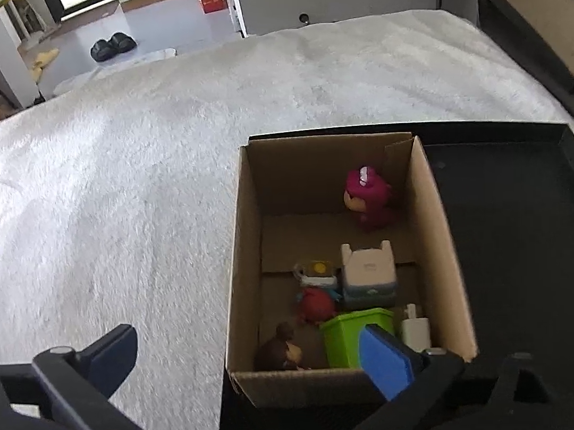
Does the red toy at column 367, row 191 fit in 5.2 cm of space side to side?
=> Yes.
Any idea how far the white bed cover at column 84, row 215 is from the red toy at column 367, row 191? Give it in cm.
=> 30.5
Compare the depth of the red toy at column 367, row 191 and the white bed cover at column 84, row 215. Which is farther?
=> white bed cover
